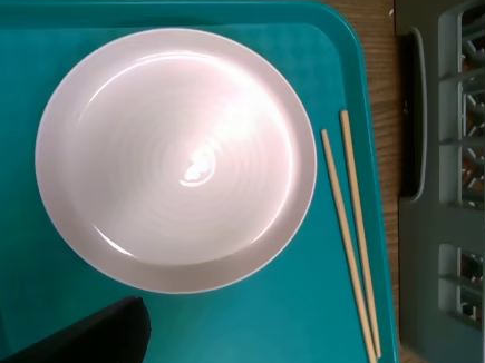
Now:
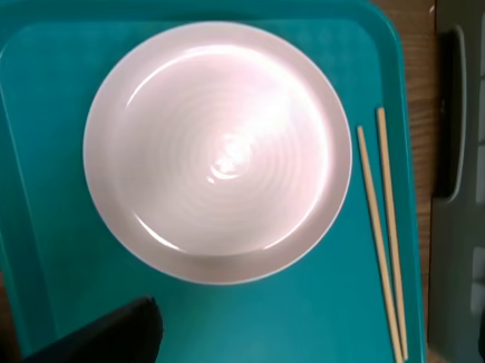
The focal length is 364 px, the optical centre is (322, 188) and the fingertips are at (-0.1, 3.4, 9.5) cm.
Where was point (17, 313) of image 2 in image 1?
out of view
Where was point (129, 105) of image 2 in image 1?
[84, 114]
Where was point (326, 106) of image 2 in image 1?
[289, 110]
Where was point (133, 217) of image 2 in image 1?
[94, 231]
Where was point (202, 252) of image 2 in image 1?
[171, 261]
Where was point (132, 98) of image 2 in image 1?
[87, 107]
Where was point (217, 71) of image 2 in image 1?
[177, 78]
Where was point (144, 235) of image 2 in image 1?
[107, 249]
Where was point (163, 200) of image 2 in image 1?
[126, 212]
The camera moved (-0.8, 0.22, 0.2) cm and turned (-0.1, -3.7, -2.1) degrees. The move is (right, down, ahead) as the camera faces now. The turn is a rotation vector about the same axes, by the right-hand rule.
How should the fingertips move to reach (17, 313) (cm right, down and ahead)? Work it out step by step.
Match in image 1: out of view, so can't triangulate
Depth by eye ≈ 22.9 cm
Right of the camera ≈ -19.5 cm
Down from the camera ≈ 8.0 cm
From the fingertips = (right, down, depth) - fingertips = (-19.5, 8.0, 22.9) - (-0.1, 3.4, 9.5) = (-19.4, 4.6, 13.4) cm
If I closed now, would that point be between the fingertips? no
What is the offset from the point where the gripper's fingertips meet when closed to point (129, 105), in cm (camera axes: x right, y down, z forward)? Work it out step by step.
Match in image 1: (84, 114)
Lens distortion: small
Without the rotation = (84, 114) rotated by (0.1, 3.7, 2.1) degrees = (119, 108)
Disparity in x = 119 - 129 = -10 px
Pixels from centre = 119 - 322 = -203 px
Depth = (focal length × move right - pixels from centre × move ahead) / disparity = (364 × (-0.8) - (-203) × 0.2) / (-10) = (-291.2 - (-40.6)) / (-10) = -250.6 / (-10) = 25.1 cm
Right of the camera = (x - centre x) × depth / focal length = (129 - 322) × 25.1 / 364 = -13.3 cm
Down from the camera = (y - centre y) × depth / focal length = (105 - 188) × 25.1 / 364 = -5.7 cm
From the fingertips = (right, down, depth) - fingertips = (-13.3, -5.7, 25.1) - (-0.1, 3.4, 9.5) = (-13.2, -9.1, 15.6) cm
If I closed now, would that point be between the fingertips? no
